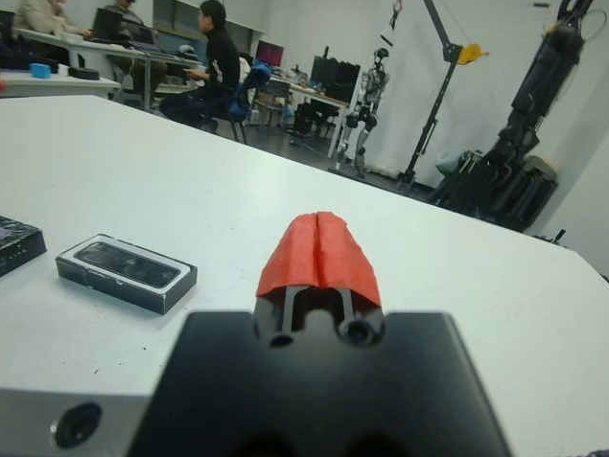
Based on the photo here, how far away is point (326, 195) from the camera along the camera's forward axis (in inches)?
23.11

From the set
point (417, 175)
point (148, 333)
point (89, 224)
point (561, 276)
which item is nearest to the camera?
point (148, 333)

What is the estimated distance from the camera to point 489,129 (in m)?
2.90

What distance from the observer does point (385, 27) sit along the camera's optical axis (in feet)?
9.60

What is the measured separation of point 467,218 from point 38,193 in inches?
30.53

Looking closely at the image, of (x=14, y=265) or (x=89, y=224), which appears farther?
(x=89, y=224)

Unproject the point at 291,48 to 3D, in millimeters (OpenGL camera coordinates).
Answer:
(-183, 2501, -4138)

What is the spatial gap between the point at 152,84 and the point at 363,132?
240.6cm

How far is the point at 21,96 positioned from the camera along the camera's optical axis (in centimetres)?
88.7

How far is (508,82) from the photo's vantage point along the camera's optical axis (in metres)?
2.71

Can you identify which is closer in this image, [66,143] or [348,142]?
[66,143]

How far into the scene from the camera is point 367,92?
121.30 inches

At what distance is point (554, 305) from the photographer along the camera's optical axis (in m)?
0.41

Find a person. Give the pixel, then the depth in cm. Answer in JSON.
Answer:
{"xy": [214, 56], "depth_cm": 255.2}

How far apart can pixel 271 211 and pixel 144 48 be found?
3.60 m

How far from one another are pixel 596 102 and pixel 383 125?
1.88 metres

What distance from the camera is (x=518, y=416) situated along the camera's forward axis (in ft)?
0.75

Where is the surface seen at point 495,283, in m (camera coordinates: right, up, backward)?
(0.294, -0.084, -0.426)
